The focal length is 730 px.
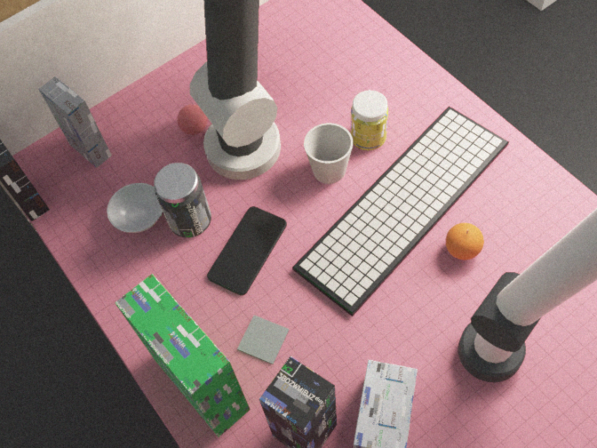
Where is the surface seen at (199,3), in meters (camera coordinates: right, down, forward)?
(-0.193, -0.431, 1.413)

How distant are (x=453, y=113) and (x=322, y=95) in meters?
0.25

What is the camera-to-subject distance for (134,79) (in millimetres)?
1444

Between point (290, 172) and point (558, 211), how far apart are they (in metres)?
0.46

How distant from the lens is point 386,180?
4.195 ft

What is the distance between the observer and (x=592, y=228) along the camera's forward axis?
71.5cm

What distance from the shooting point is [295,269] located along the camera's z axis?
1.21 meters

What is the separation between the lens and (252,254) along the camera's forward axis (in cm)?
123.1

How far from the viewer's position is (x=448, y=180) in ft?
4.17

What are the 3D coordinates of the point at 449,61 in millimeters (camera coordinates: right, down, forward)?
(462, -495, 2239)

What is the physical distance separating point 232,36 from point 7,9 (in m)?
1.00

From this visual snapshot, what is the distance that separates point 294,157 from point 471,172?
314 mm

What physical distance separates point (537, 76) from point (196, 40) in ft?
3.81

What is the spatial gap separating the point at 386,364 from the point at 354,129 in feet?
1.44

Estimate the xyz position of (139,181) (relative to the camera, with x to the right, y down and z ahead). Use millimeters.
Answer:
(-294, -78, 1329)

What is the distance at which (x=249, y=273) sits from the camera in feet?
3.98

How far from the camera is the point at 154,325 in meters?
0.94

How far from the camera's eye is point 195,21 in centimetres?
144.2
